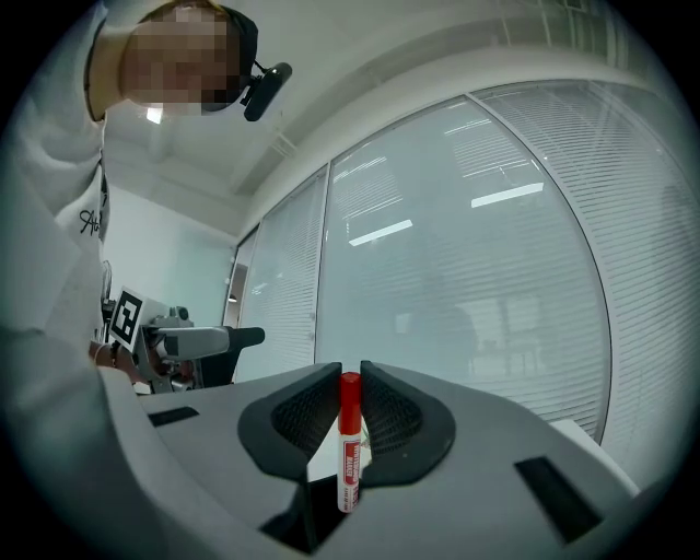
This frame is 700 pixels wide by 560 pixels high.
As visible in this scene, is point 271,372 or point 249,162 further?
point 249,162

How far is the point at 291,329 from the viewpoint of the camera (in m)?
0.875

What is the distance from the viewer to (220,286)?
1975mm

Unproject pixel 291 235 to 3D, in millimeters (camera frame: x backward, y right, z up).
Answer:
(-1172, -447, 337)

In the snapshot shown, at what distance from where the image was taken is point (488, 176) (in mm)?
452

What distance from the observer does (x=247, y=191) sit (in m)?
2.554

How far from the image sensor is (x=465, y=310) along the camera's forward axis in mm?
430

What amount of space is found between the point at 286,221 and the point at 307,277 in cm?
70.7

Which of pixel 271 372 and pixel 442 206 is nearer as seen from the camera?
pixel 442 206

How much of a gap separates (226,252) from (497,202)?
9.543ft

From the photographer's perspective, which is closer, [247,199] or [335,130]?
[335,130]

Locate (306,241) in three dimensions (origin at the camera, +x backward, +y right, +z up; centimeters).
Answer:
(-102.0, -28.4, 25.3)

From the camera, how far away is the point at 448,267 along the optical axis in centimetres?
49.0

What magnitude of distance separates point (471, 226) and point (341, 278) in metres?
0.558

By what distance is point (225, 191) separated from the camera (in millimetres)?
2255

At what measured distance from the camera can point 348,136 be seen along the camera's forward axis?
111.7 centimetres

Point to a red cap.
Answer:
(350, 405)

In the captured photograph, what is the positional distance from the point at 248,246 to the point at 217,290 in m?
0.765
